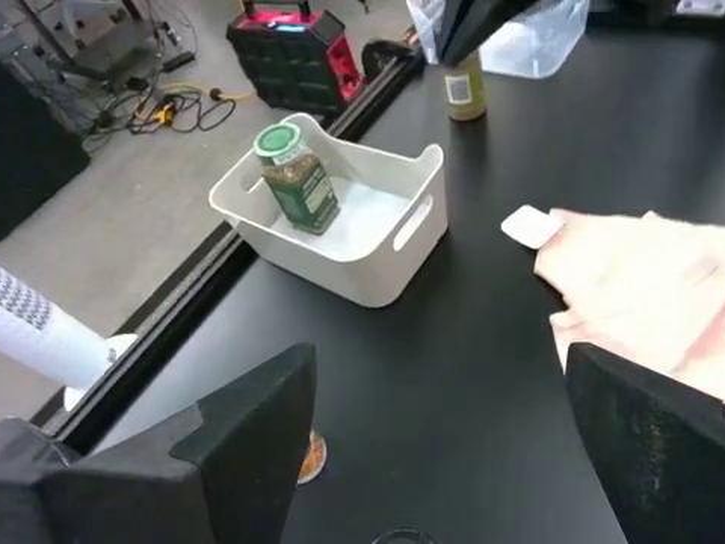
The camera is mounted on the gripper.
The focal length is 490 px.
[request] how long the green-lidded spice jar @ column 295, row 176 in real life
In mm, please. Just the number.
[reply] 112
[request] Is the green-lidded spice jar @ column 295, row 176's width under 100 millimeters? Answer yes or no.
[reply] Yes
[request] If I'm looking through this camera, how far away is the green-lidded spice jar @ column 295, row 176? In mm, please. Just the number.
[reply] 441
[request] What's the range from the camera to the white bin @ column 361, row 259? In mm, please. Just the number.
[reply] 369
